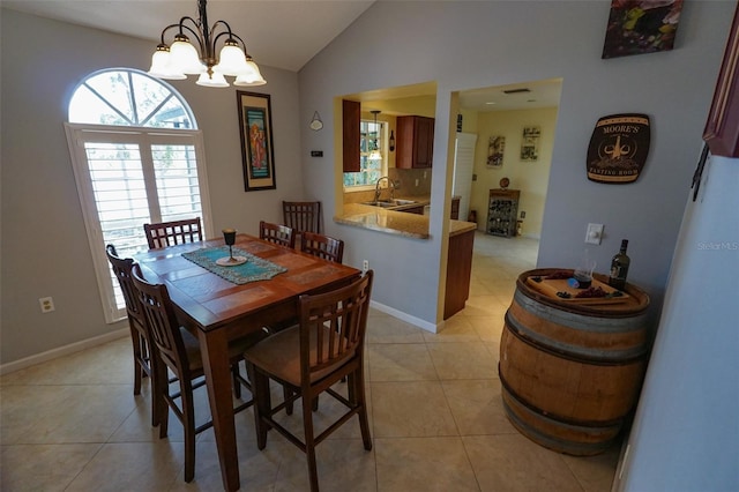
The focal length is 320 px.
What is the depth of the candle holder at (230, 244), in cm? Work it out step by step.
Edge pixels: (231, 228), (231, 266)
Actual span ≈ 24.4 cm
Span in the image = 266 - 228 = 38 px
Depth = focal length · actual span / span in the image = 320 · 24.4 / 38 = 205.5 cm
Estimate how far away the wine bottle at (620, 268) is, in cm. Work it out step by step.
Edge pixels: (625, 238), (615, 288)
Actual span ≈ 27.2 cm
Span in the image = √((625 - 615)² + (288 - 238)²) = 51 px
Depth = focal length · actual span / span in the image = 320 · 27.2 / 51 = 170.7 cm
